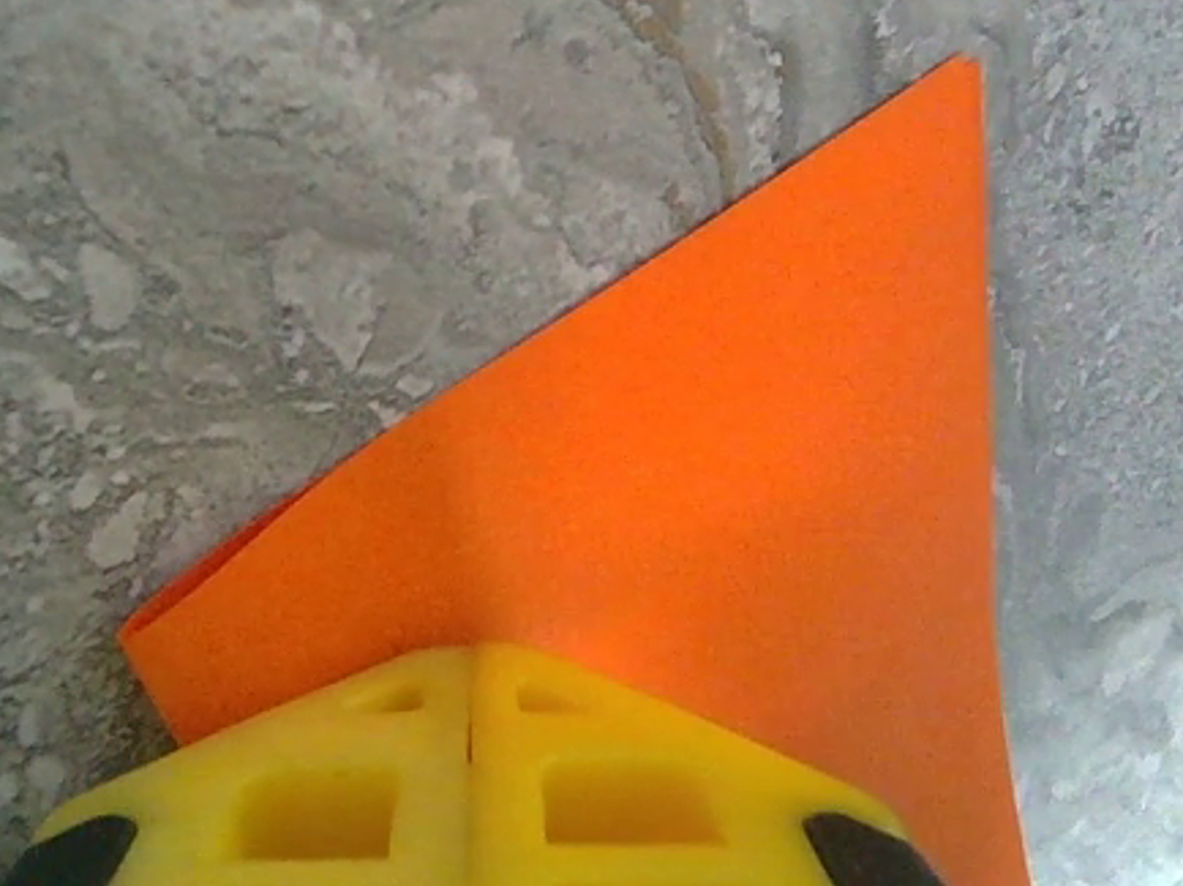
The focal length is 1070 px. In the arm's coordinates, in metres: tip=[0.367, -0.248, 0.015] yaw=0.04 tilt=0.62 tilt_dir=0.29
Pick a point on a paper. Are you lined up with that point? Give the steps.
Paper: at (734, 467)
Where the gripper would land if it went straight down: (457, 702)
Gap right in the picture ≈ 0.032 m
Gap up in the picture ≈ 0.015 m
Picture right, in the arm's axes = (cos(yaw), sin(yaw)) = (cos(0.04), sin(0.04)) = (0.999, 0.040)
Picture up, in the arm's axes = (-sin(yaw), cos(yaw)) = (-0.040, 0.999)
Move = gap right × picture right + gap up × picture up = 0.032 × (0.999, 0.040) + 0.015 × (-0.040, 0.999) = (0.031, 0.016) m
Target = tip + move = (0.367, -0.248) + (0.031, 0.016) = (0.398, -0.232) m
Distance to move = √(0.031² + 0.016²) = 0.035 m
Lined up (within 0.02 m)? 0.035 ≥ 0.02, so no
